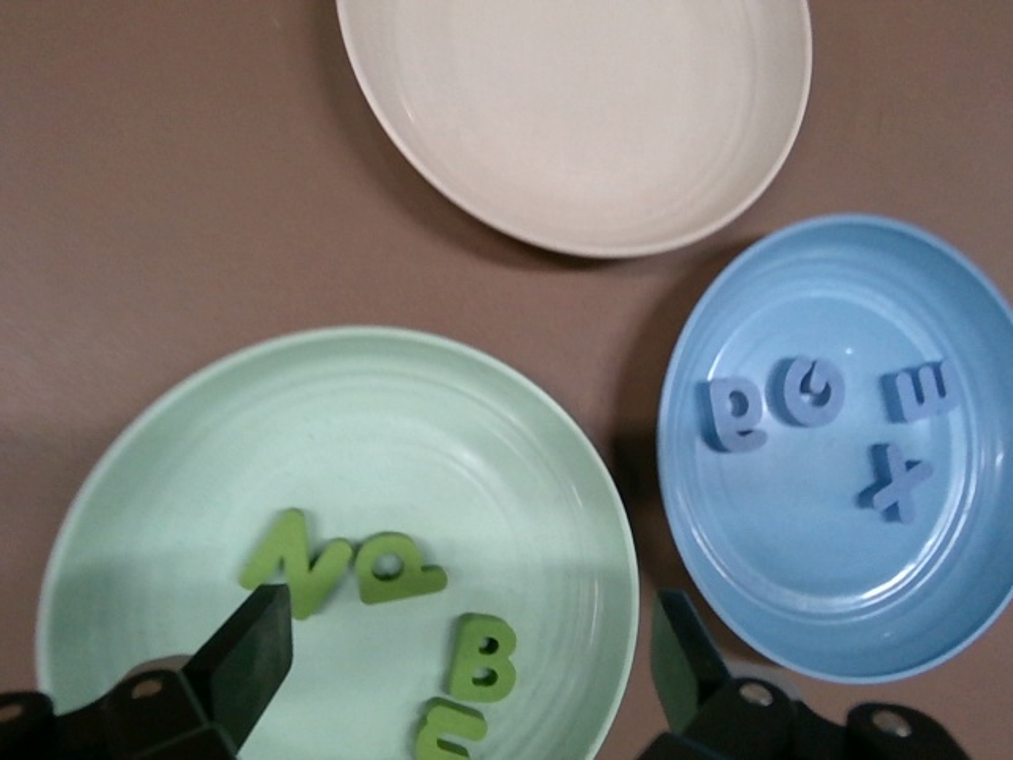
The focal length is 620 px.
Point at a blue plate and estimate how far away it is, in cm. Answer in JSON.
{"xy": [846, 537], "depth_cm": 27.9}
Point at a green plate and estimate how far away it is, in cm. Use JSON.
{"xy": [368, 428], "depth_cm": 23.1}
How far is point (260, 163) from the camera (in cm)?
23.2
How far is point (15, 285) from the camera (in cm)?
21.2
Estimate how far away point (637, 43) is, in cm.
27.0
